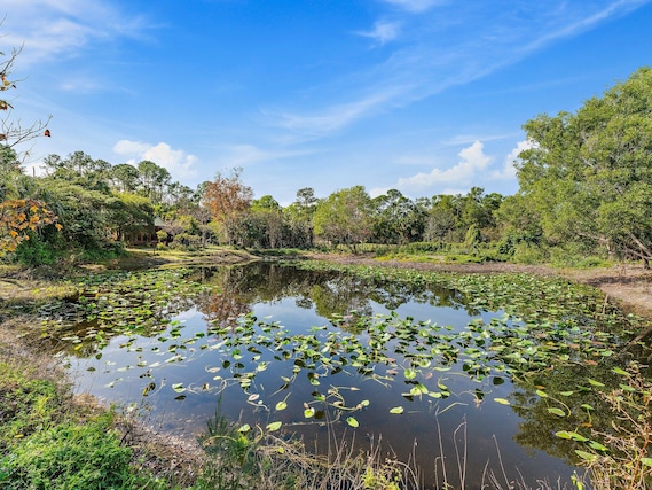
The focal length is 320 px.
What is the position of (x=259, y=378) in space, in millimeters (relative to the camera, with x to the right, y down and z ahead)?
(-1182, 2356, 5684)

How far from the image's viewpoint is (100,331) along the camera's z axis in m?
7.61

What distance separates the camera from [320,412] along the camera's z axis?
4636 millimetres

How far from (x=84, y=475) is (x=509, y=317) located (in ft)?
34.1

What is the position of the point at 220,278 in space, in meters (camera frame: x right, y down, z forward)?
(-6.17, 1.94, 18.68)

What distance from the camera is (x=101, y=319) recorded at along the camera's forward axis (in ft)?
27.5

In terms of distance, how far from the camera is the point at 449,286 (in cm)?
1628

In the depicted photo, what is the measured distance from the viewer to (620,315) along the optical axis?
1002cm

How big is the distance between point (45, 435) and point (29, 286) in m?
12.3

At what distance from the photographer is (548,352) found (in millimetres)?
6849

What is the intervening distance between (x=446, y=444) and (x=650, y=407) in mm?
3408

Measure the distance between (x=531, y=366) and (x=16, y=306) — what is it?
1314cm

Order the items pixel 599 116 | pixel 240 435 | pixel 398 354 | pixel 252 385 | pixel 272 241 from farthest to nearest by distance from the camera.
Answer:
pixel 272 241, pixel 599 116, pixel 398 354, pixel 252 385, pixel 240 435

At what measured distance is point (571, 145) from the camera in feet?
53.7

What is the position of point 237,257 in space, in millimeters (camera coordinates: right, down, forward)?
(-9055, 1293, 32789)

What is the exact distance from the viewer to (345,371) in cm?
600

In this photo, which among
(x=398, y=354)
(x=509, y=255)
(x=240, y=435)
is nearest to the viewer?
(x=240, y=435)

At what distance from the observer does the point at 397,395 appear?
5.18 metres

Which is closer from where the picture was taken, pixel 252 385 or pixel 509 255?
pixel 252 385

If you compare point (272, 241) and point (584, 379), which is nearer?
point (584, 379)

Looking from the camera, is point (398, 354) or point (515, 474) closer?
point (515, 474)

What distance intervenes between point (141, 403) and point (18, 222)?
9.66ft

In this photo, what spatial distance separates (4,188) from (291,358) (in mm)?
5165
